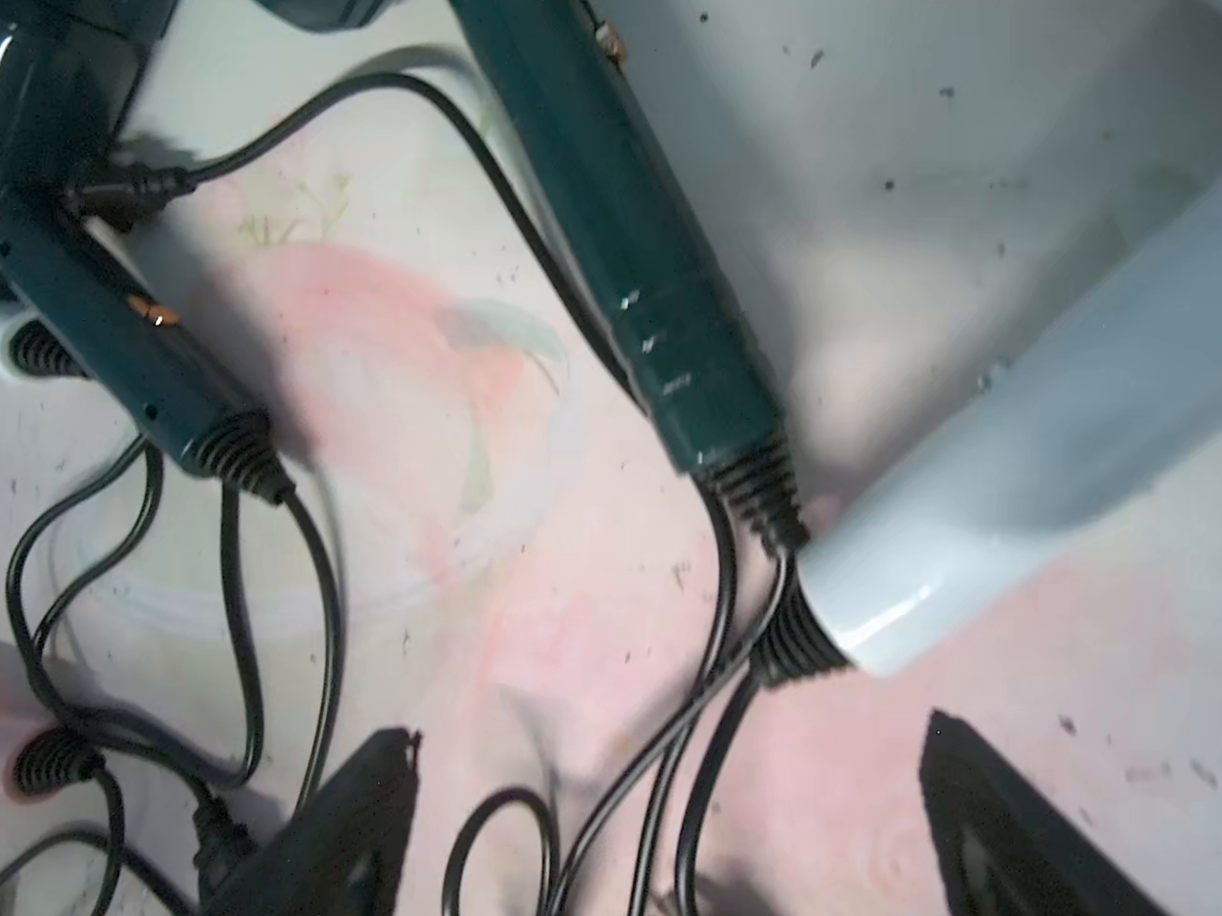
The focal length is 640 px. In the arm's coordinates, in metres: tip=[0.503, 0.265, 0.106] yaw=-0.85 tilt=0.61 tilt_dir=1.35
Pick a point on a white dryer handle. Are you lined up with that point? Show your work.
White dryer handle: at (1062, 447)
Spot straight below the gripper: (760, 603)
Error right in the image ≈ 0.062 m
Error up in the image ≈ 0.040 m
Image right, in the arm's axes = (cos(yaw), sin(yaw)) = (cos(-0.85), sin(-0.85)) = (0.660, -0.751)
Image up, in the arm's axes = (-sin(yaw), cos(yaw)) = (0.751, 0.660)
Move = error right × image right + error up × image up = 0.062 × (0.660, -0.751) + 0.040 × (0.751, 0.660) = (0.071, -0.020) m
Goal = tip + move = (0.503, 0.265) + (0.071, -0.020) = (0.574, 0.245) m
Distance to move = √(0.071² + (-0.020)²) = 0.074 m
Lined up (within 0.02 m)? 0.074 ≥ 0.02, so no
